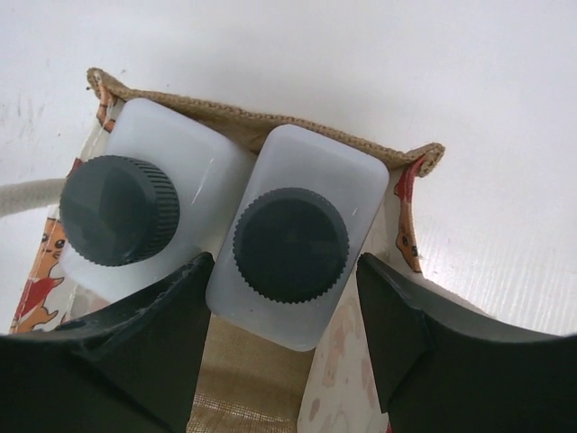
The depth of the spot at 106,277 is 0.128 m.
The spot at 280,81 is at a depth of 0.278 m.
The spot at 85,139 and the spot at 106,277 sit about 0.215 m from each other.
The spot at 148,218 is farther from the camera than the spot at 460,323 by 0.030 m.
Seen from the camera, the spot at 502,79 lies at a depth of 0.264 m.
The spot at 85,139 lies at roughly 0.293 m from the camera.
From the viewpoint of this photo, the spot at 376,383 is 0.119 m away.
